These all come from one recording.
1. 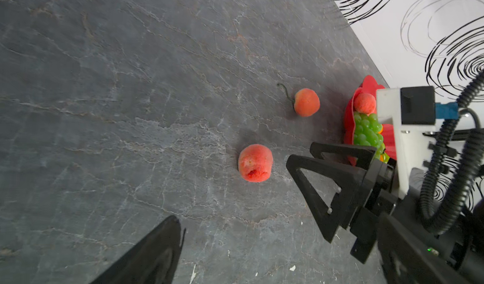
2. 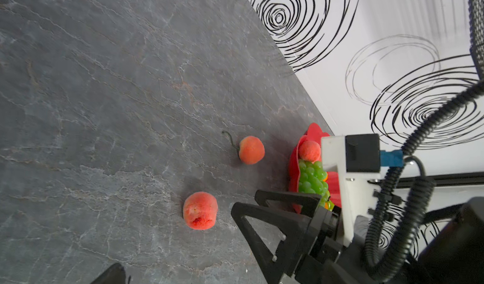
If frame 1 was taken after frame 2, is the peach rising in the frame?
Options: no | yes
yes
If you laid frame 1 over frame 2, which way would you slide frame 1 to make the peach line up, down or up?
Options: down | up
down
